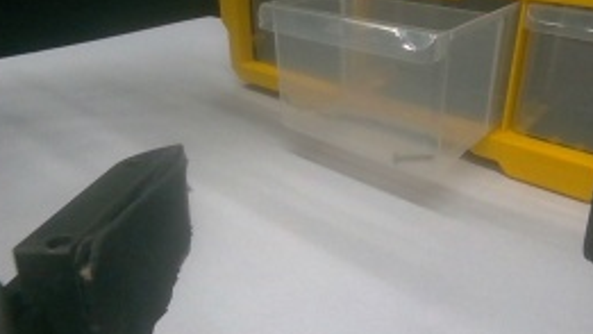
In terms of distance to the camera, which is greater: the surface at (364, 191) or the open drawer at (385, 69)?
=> the surface at (364, 191)
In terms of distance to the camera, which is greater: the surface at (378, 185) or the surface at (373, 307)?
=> the surface at (378, 185)
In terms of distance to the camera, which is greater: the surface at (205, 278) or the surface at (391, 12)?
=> the surface at (391, 12)
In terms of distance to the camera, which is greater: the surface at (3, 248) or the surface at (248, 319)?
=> the surface at (3, 248)
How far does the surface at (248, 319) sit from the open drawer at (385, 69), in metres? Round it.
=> 0.14 m
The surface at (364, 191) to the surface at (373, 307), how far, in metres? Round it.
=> 0.09 m
